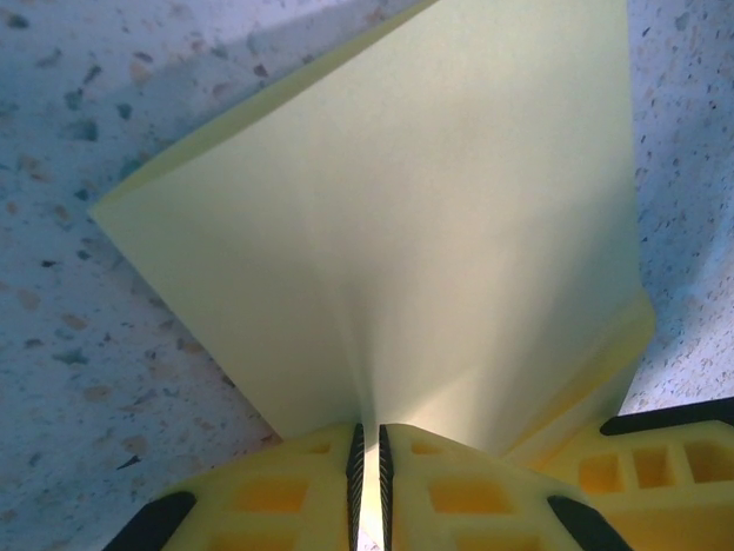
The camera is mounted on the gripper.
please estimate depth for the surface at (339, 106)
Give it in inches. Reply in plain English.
Along the camera's viewing axis, the surface at (339, 106) is 2.5 inches out.

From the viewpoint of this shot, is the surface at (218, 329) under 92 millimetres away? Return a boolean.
true

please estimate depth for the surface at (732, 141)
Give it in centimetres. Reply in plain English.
The distance from the camera to the surface at (732, 141) is 12.5 centimetres.

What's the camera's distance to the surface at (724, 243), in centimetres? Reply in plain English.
Looking through the camera, the surface at (724, 243) is about 14.5 centimetres away.

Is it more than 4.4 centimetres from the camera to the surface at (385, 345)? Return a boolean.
true

